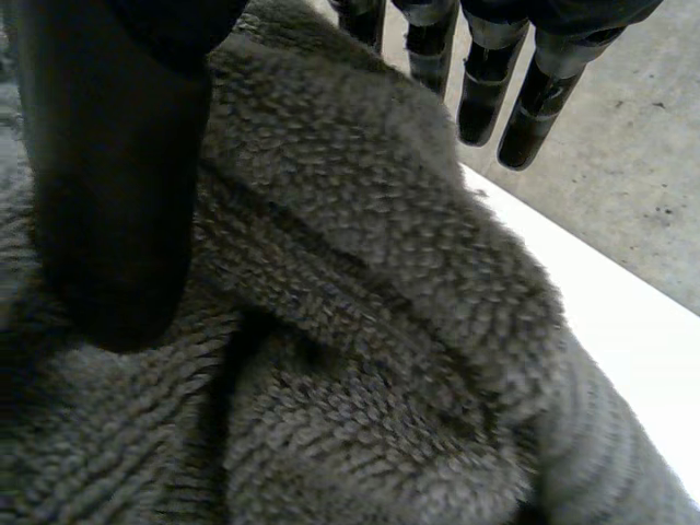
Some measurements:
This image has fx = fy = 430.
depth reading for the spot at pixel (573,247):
512 mm
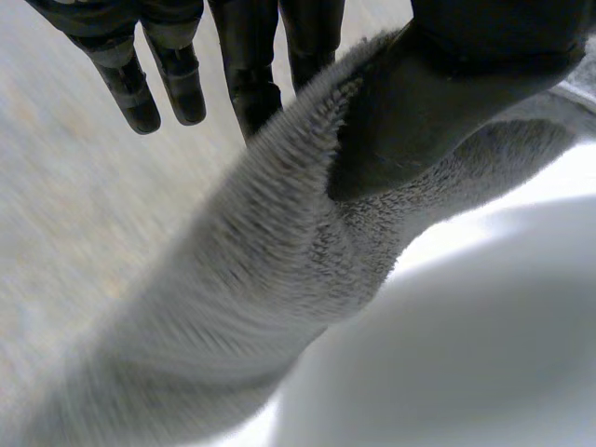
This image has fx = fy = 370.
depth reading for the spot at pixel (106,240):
572 mm
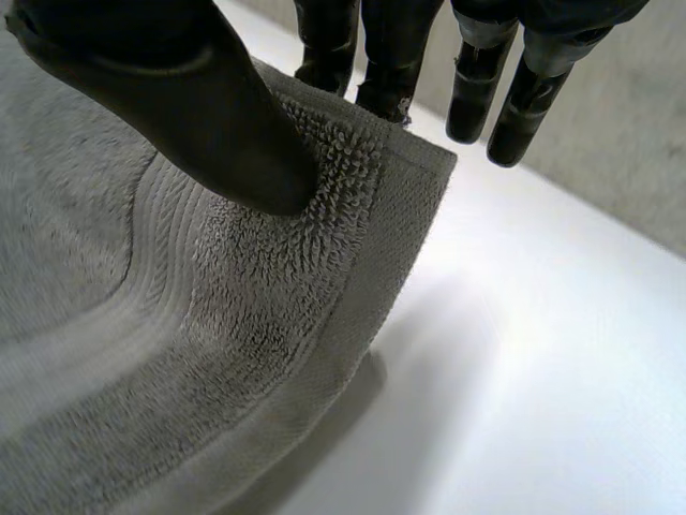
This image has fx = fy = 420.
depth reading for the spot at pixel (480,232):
504 mm
